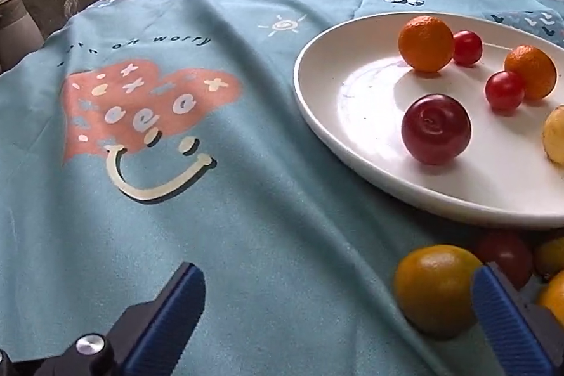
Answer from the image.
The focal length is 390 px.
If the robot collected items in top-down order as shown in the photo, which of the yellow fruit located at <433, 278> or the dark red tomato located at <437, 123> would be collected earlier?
The dark red tomato.
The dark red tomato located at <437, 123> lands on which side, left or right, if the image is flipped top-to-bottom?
Right.
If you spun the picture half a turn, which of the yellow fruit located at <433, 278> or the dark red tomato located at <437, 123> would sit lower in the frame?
The dark red tomato.
